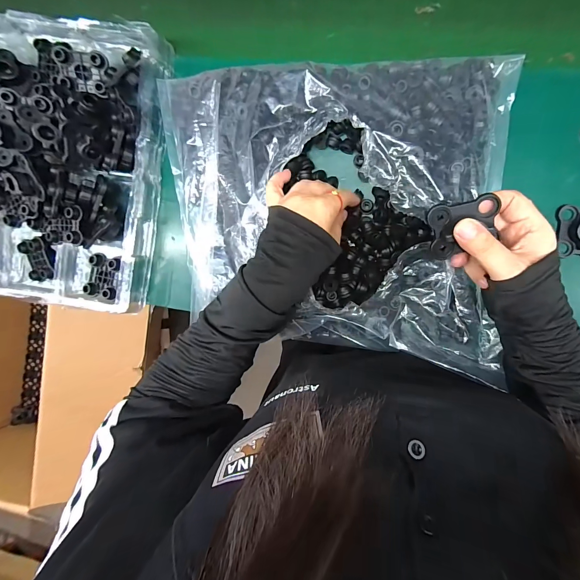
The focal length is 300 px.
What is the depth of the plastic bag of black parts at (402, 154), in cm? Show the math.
Edge pixels: (159, 99), (515, 99)
Actual size ≈ 41.7 cm
Size in the image = 515 − 159 = 356 px
Depth = focal length × actual size / size in the image = 300 × 41.7 / 356 = 35.1 cm
